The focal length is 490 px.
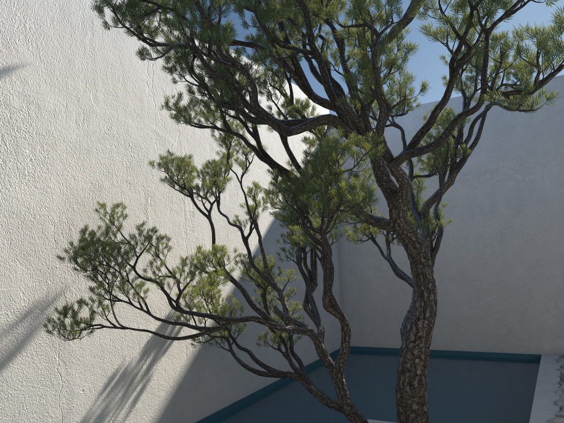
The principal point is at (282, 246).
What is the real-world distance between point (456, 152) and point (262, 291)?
60.0 inches

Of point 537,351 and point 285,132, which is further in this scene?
point 537,351

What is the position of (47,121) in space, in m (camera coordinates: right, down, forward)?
(-1.29, -0.69, 2.68)

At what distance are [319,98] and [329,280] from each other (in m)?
0.93

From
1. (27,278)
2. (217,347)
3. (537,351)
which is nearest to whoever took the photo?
(27,278)

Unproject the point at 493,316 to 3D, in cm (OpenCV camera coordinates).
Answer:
(223, 74, 513)

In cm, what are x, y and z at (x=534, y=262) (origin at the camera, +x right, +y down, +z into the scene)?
(256, 16, 493)

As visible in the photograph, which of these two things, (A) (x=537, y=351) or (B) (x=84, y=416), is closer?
(B) (x=84, y=416)

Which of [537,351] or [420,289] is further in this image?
[537,351]

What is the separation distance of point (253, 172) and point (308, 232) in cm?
224

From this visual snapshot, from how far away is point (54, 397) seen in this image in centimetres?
261

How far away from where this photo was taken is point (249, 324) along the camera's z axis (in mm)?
4238

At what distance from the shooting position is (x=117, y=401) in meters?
2.97

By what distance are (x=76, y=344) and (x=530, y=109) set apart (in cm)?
249

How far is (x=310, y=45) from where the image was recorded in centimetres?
215

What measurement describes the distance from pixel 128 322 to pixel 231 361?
1152mm

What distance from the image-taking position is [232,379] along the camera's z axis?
398 centimetres

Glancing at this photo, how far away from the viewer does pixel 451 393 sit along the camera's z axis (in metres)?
4.01

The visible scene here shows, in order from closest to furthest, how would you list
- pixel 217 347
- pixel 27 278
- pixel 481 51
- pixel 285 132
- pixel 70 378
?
pixel 481 51 < pixel 285 132 < pixel 27 278 < pixel 70 378 < pixel 217 347

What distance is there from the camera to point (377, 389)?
4.26m

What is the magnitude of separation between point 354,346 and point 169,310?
3.12 meters

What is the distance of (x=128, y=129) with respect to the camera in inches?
125

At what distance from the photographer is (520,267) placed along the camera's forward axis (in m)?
5.00
